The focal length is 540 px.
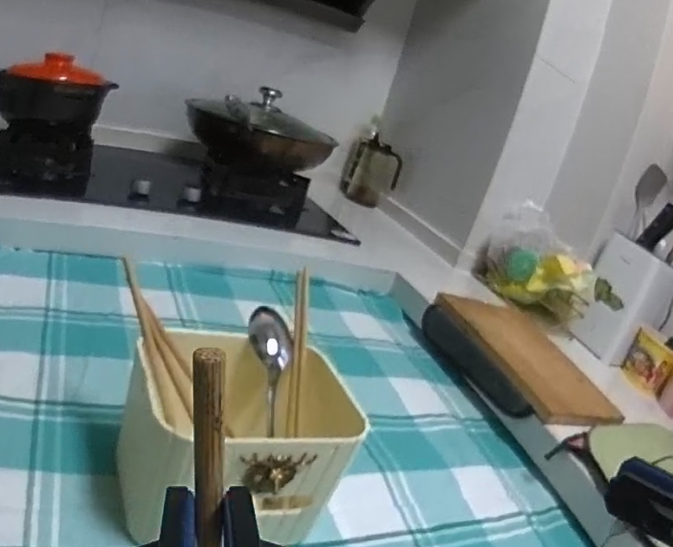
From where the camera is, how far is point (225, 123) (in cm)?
93.7

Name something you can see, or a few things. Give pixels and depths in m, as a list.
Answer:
- wooden cutting board (524, 357): 0.765 m
- cream utensil holder (239, 460): 0.319 m
- wok (258, 132): 0.933 m
- red-lidded pot (52, 92): 0.788 m

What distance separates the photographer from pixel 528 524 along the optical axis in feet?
1.764

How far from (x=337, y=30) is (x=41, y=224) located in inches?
37.65

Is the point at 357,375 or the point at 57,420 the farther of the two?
the point at 357,375

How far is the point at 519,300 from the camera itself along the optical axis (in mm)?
1059

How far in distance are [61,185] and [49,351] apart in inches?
16.23

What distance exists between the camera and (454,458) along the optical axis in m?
0.601

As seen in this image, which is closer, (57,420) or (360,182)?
(57,420)

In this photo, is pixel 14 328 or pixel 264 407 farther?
pixel 14 328

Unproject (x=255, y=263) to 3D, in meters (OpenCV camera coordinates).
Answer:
(-0.127, -0.015, 0.842)

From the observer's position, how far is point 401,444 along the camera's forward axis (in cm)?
58.8

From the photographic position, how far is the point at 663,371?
3.087ft

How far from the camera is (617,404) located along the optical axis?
0.846 m

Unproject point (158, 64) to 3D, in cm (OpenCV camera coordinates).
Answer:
(-39.0, -51.1, 116.1)

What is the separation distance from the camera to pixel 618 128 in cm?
102.4

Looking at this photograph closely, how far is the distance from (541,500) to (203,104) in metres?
0.889

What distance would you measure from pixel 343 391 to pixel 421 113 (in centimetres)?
105.2
